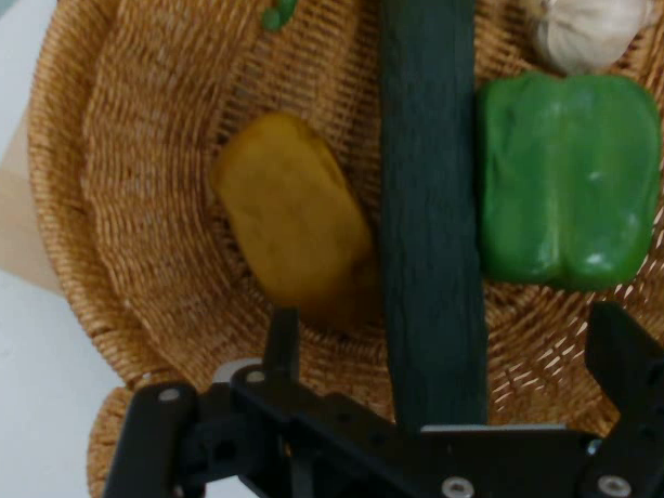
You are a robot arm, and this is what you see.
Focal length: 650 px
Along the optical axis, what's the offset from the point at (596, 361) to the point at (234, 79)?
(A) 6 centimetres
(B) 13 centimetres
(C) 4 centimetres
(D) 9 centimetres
(B)
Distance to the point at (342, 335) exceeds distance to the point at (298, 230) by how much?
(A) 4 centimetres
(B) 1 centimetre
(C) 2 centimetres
(A)
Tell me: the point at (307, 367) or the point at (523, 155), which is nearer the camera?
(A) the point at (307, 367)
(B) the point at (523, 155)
(B)
